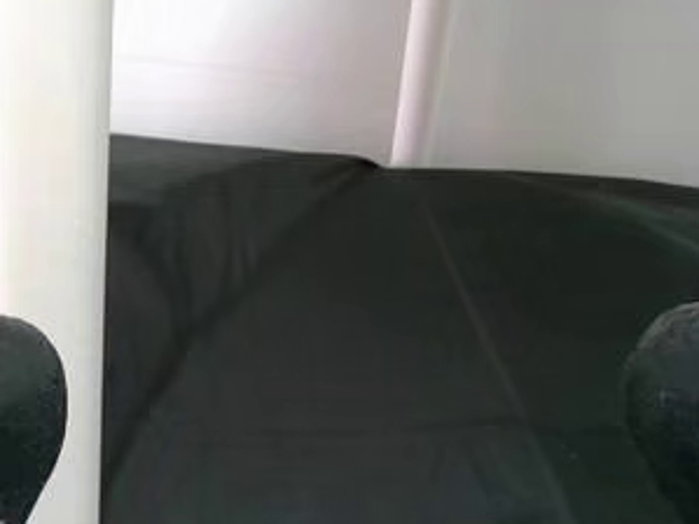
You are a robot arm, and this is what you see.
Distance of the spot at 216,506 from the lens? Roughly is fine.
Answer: 0.32 m
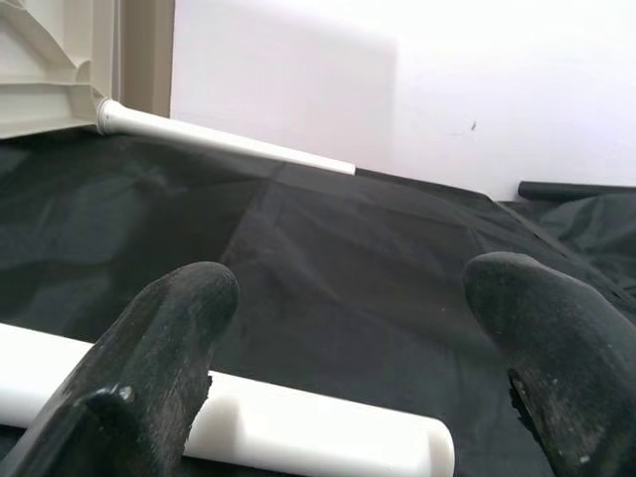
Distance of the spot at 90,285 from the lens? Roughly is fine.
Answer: 0.23 m
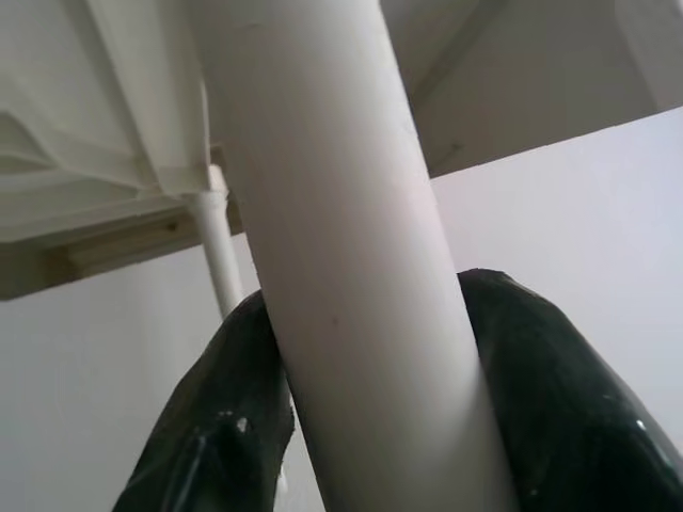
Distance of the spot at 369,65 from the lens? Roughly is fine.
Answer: 0.07 m
